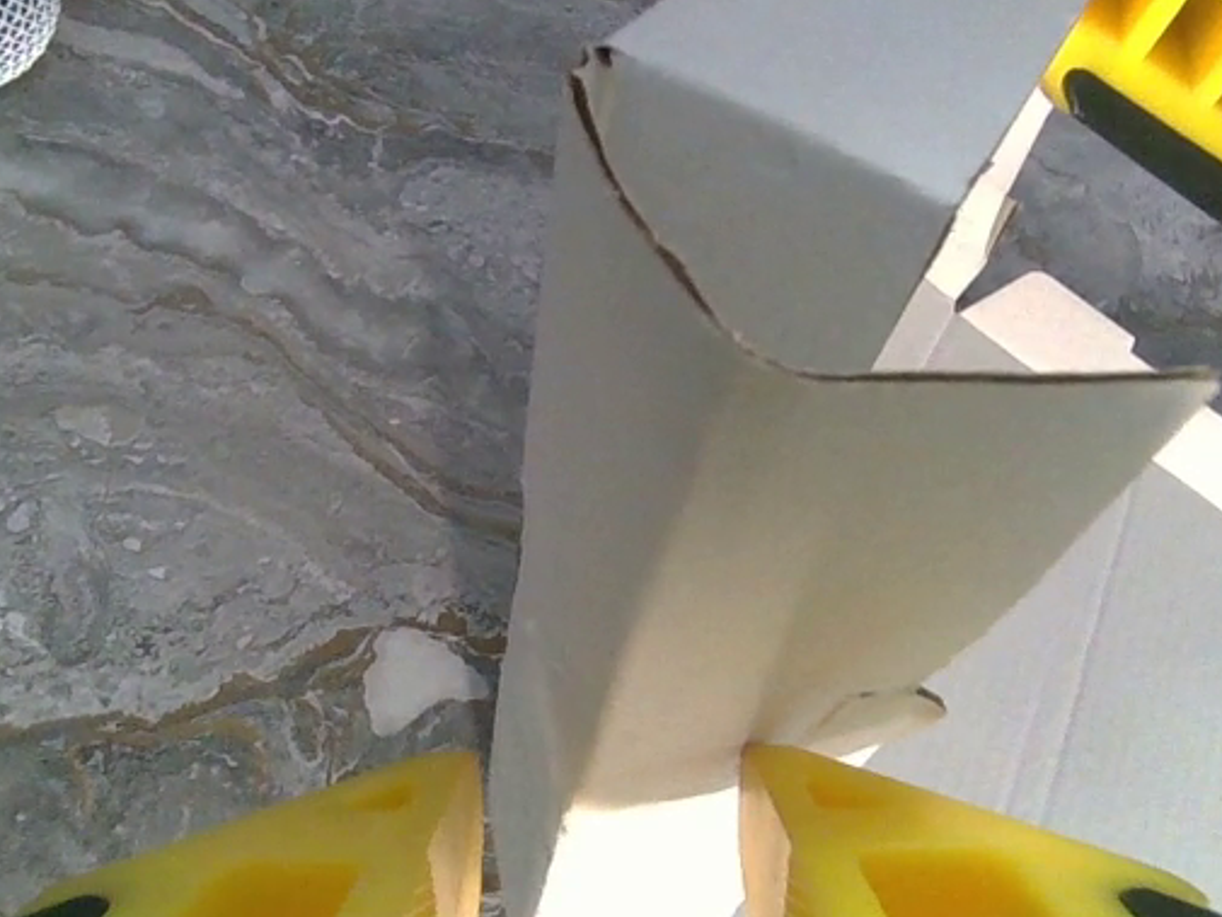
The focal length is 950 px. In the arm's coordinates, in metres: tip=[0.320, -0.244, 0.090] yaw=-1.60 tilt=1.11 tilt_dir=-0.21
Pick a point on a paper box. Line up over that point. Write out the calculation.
Paper box: at (775, 492)
Spot straight below the gripper: (605, 801)
Error right in the picture ≈ -0.006 m (as if seen from straight overhead; perspective puts the point's pixel right of the landing spot)
Error up in the picture ≈ 0.006 m
Picture right, in the arm's axes = (cos(yaw), sin(yaw)) = (cos(-1.60), sin(-1.60)) = (-0.029, -1.000)
Picture up, in the arm's axes = (-sin(yaw), cos(yaw)) = (1.000, -0.029)
Move = error right × picture right + error up × picture up = -0.006 × (-0.029, -1.000) + 0.006 × (1.000, -0.029) = (0.006, 0.006) m
Goal = tip + move = (0.320, -0.244) + (0.006, 0.006) = (0.326, -0.238) m
Distance to move = √(0.006² + 0.006²) = 0.008 m
Lined up already (within 0.02 m)? 0.008 < 0.02, so yes
